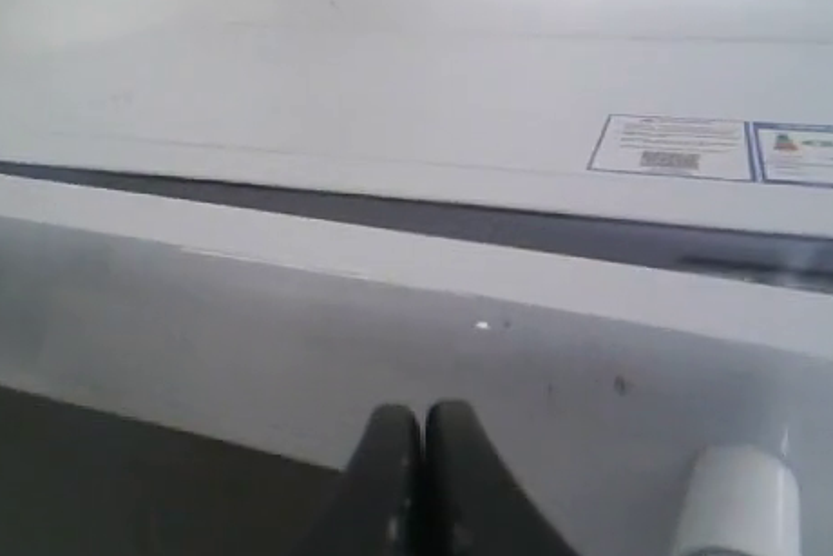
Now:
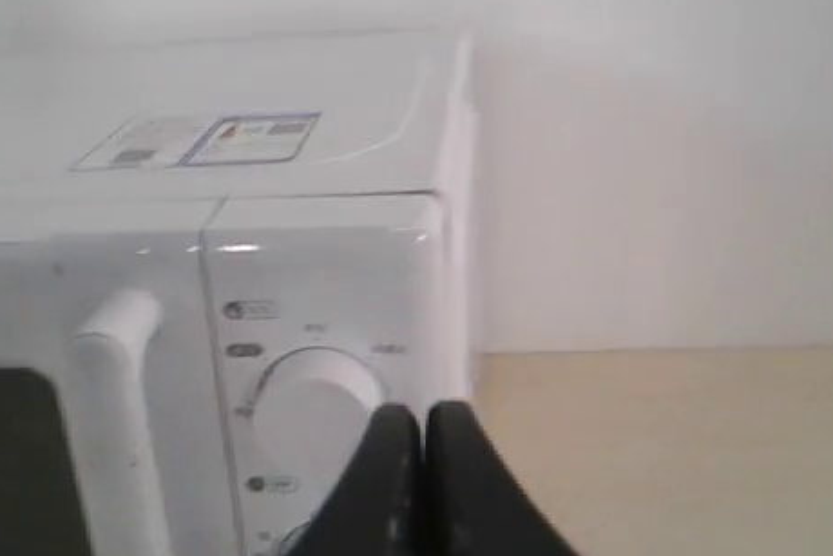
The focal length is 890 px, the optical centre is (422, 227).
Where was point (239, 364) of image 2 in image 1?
out of view
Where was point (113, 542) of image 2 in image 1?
out of view
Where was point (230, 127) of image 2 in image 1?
[778, 137]
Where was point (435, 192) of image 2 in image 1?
out of view
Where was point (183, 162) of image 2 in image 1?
[759, 176]
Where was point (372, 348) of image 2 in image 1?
out of view
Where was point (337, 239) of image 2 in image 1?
out of view
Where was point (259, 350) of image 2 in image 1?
out of view
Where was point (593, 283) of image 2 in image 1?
out of view
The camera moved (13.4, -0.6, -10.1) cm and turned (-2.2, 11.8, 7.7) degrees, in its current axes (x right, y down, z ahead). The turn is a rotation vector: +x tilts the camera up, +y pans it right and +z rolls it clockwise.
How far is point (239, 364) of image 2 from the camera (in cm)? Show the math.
Match in image 1: out of view, so can't triangulate
Depth by eye ≈ 31.3 cm
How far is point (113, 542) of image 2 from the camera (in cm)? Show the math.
Match in image 1: out of view, so can't triangulate
Depth by eye ≈ 31.6 cm
